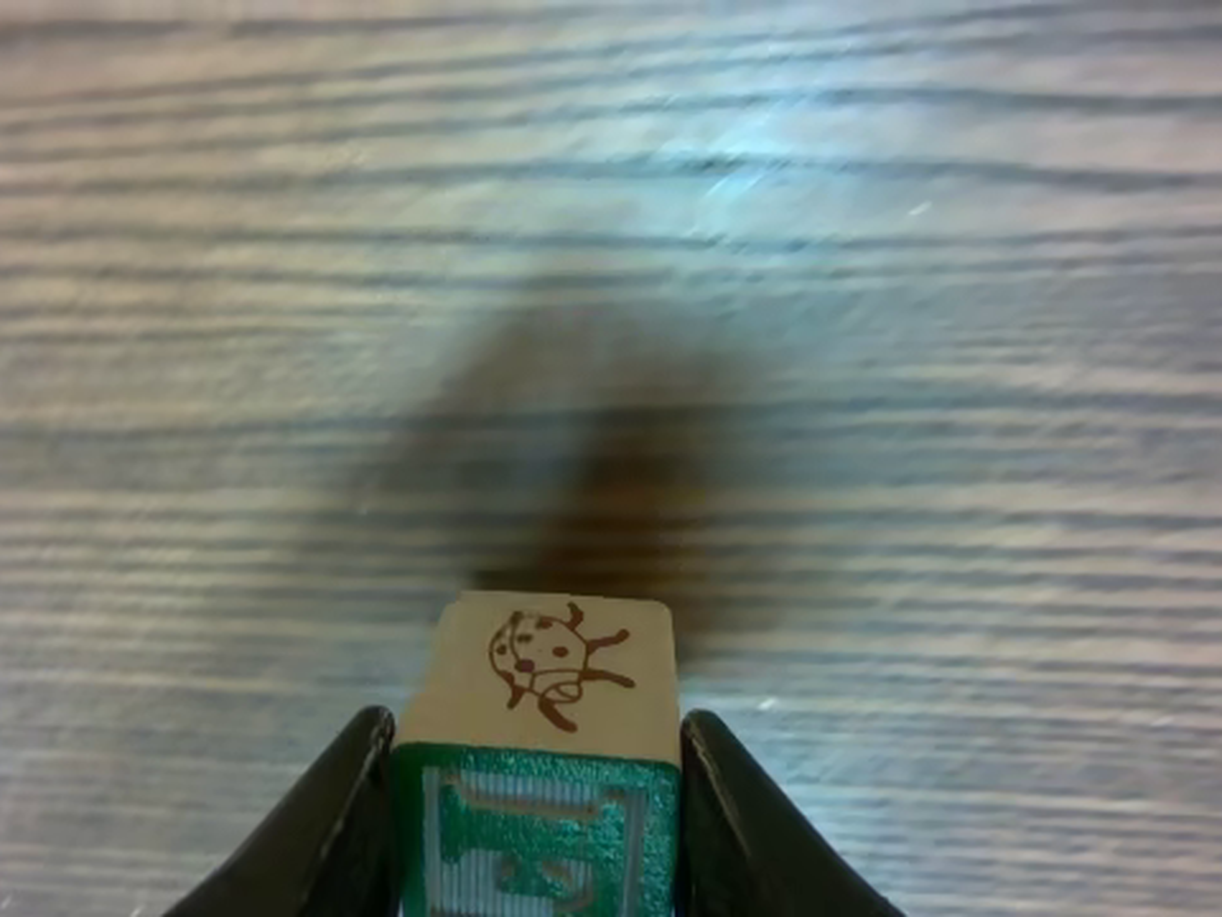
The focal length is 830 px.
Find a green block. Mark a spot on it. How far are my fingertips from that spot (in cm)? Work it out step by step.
Where the fingertips would meet: at (533, 759), depth ~ 9.5 cm
Green block: at (538, 829), depth ~ 8.4 cm
Forward = object depth - fingertip depth = 8.4 - 9.5 = -1.1 cm
Right of the fingertips ~ 0.1 cm
Down from the fingertips ~ 0.3 cm
Distance = sqrt(forward**2 + right**2 + down**2) = sqrt((-1.1)**2 + 0.1**2 + 0.3**2) = 1.1 cm
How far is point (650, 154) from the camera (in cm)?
11.4
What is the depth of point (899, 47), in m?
0.11
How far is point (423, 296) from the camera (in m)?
0.12
